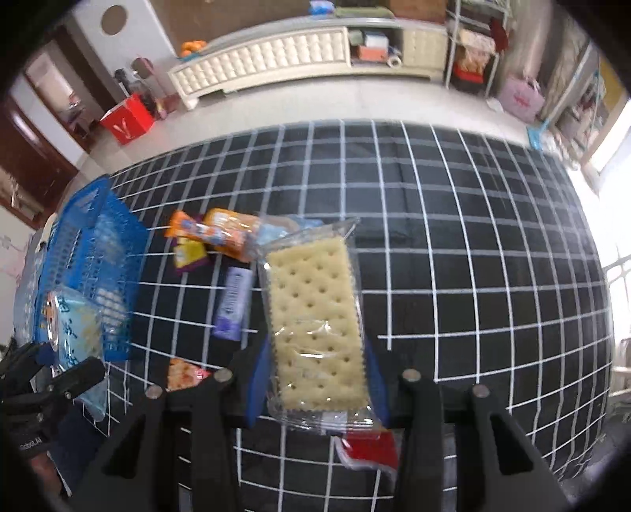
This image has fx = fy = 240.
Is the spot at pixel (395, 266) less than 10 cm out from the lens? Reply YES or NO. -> NO
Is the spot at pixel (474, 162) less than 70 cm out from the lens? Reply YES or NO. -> YES
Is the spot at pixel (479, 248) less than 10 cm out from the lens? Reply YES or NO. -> NO
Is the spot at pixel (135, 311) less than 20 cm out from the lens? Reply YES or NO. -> NO
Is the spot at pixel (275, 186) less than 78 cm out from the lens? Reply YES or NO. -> YES
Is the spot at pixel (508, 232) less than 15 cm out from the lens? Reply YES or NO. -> NO
